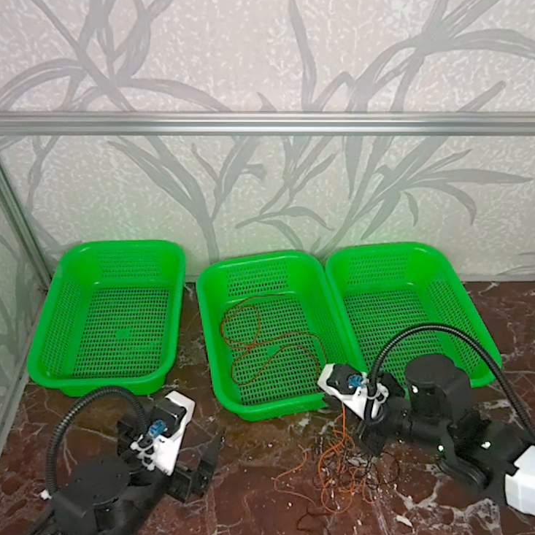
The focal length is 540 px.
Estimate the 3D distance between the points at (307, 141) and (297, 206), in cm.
15.1
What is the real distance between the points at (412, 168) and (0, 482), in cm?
96.0
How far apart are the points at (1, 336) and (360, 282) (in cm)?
77.9
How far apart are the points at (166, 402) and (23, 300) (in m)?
0.772
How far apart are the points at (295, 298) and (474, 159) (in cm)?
45.8
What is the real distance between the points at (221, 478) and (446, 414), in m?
0.466
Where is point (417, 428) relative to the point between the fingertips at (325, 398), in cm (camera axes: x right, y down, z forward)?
10.2, 2.0, -12.6
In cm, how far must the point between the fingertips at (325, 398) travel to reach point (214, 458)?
20.9
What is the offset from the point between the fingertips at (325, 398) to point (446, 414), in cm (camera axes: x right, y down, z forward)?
12.1, -0.6, -17.6
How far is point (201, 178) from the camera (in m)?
1.078
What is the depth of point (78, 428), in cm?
99.7
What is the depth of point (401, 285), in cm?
121.1
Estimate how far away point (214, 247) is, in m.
1.213
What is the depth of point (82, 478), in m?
0.525
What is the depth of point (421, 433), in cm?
65.4
